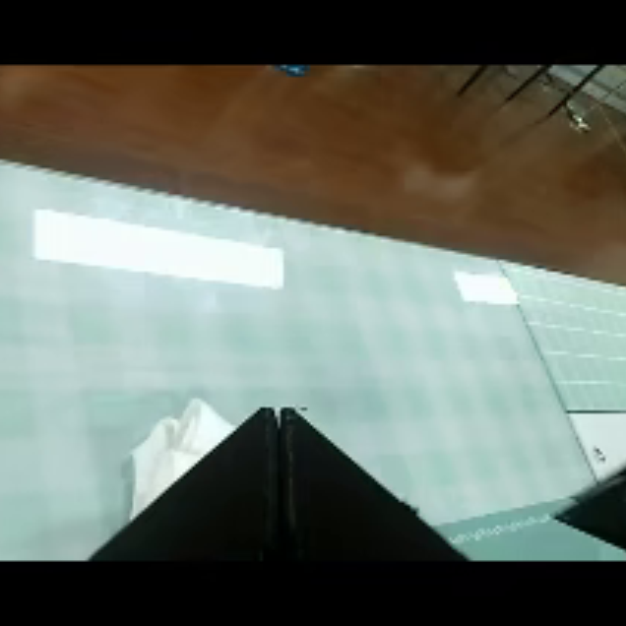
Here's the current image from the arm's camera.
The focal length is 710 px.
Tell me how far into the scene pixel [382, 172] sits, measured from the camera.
261.8 cm
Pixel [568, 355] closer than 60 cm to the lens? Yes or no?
No
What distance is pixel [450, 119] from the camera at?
322.2 cm
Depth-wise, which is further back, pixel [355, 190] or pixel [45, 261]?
Pixel [355, 190]
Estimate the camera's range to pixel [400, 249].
94.1 cm
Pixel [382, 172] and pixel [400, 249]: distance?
173.7 cm
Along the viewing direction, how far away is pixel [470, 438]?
84.1 cm
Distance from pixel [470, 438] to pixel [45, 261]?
51.9 cm
